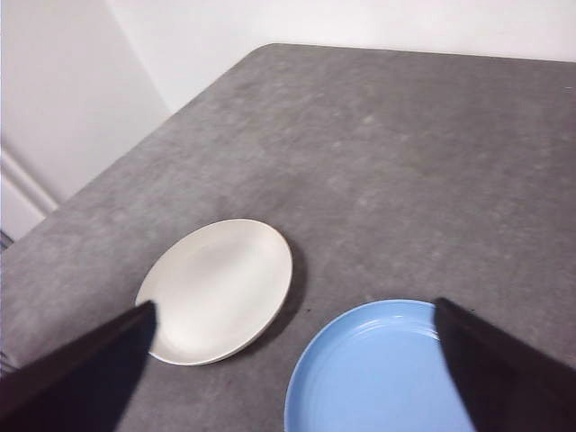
- Need depth of the point at (426, 219) from the camera.
1) 0.488 m 2) 0.913 m
- 1) 0.488 m
- Looking at this photo, what's the depth of the point at (31, 182)?
1) 1.303 m 2) 2.664 m 3) 3.809 m 4) 1.864 m
- 1) 1.303 m
- What's the camera depth reading for the point at (172, 207)?
1) 0.413 m 2) 0.649 m
- 2) 0.649 m
- How much distance separates the camera from the point at (67, 69)?
1) 1.271 m 2) 1.811 m
- 1) 1.271 m
- is the point at (361, 296) nearer to camera compared to the point at (11, 316)
1) Yes 2) No
- 1) Yes
- How far off is the point at (372, 31) from whoever took this picture?
1) 2.470 m 2) 0.786 m 3) 1.394 m
- 2) 0.786 m
- Straight-line distance, the point at (67, 69) to the point at (426, 219)?
1) 0.580 m 2) 1.254 m
- 2) 1.254 m
- Tell me the distance between the point at (11, 316) and the point at (172, 207).
1) 0.169 m 2) 0.273 m 3) 0.443 m 4) 0.104 m
- 2) 0.273 m
